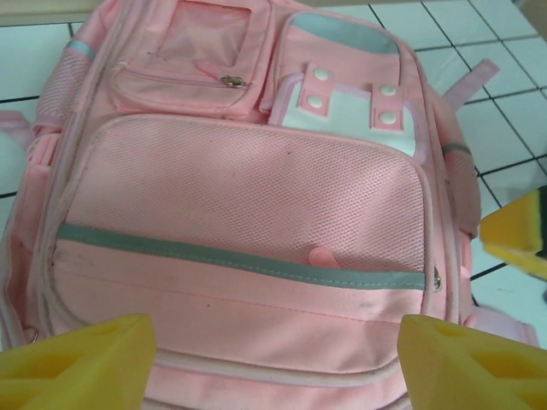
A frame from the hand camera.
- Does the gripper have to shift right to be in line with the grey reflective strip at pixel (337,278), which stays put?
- yes
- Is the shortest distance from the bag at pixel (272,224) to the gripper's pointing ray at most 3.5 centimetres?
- yes
